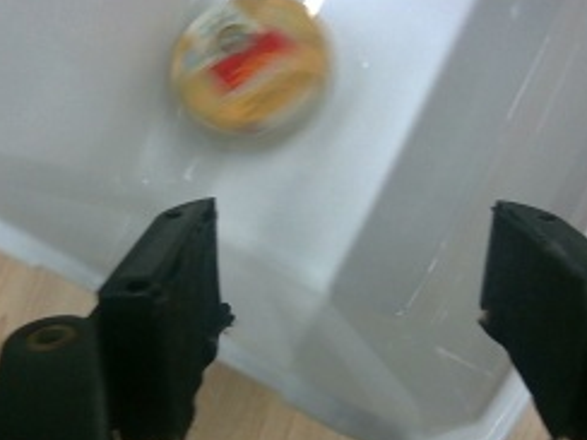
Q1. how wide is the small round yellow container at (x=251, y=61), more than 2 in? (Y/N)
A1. Y

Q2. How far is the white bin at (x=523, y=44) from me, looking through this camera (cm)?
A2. Depth: 24.7 cm.

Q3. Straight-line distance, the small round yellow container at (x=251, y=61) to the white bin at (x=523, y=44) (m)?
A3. Just about 0.129 m.

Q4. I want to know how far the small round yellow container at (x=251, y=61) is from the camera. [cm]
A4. Somewhere near 23.8 cm.

